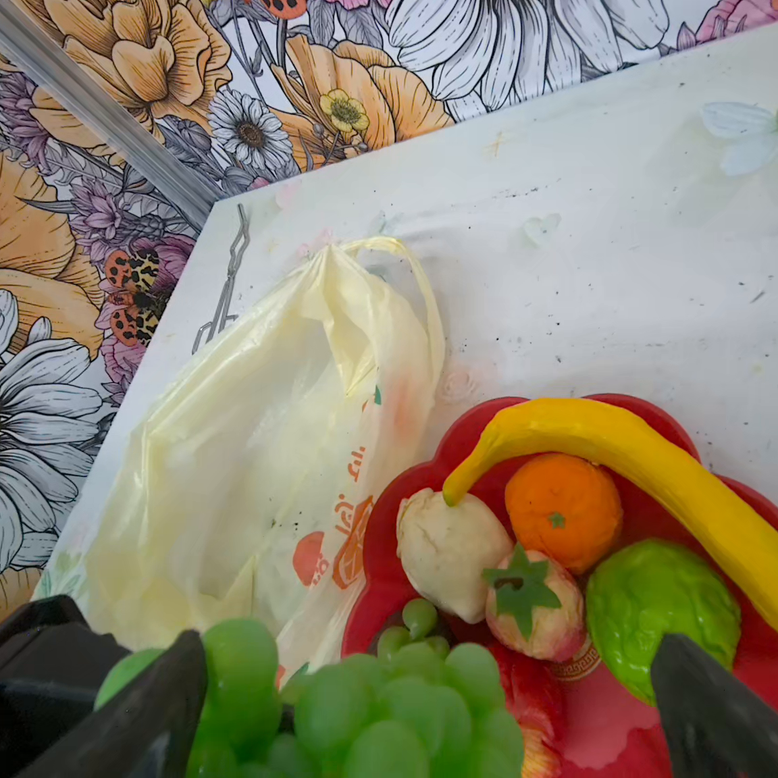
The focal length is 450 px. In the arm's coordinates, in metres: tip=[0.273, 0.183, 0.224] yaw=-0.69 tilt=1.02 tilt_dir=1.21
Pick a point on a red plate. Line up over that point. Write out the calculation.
Red plate: at (611, 744)
Where the gripper would land: (599, 654)
Gap right in the picture ≈ 0.000 m
Gap up in the picture ≈ -0.040 m
Picture right, in the arm's axes = (cos(yaw), sin(yaw)) = (cos(-0.69), sin(-0.69)) = (0.771, -0.637)
Picture up, in the arm's axes = (-sin(yaw), cos(yaw)) = (0.637, 0.771)
Move = gap right * picture right + gap up * picture up = 0.000 * (0.771, -0.637) + (-0.040) * (0.637, 0.771) = (-0.025, -0.031) m
Goal = tip + move = (0.273, 0.183) + (-0.025, -0.031) = (0.248, 0.152) m
Distance to move = sqrt((-0.025)^2 + (-0.031)^2) = 0.040 m
Already lined up (within 0.02 m)? 0.040 >= 0.02, so no
